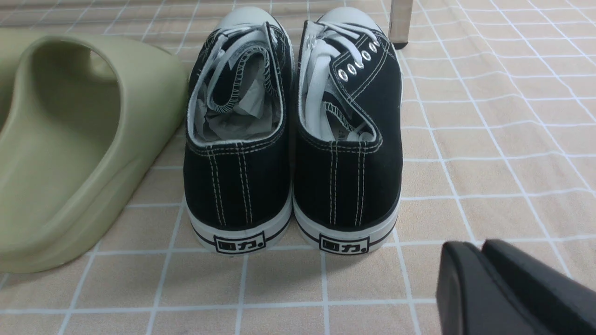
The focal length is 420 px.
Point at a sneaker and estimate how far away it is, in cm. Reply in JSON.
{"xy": [361, 145], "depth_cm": 20.8}
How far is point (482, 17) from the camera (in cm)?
51.9
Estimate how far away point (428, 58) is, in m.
0.45
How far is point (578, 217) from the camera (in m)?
0.29
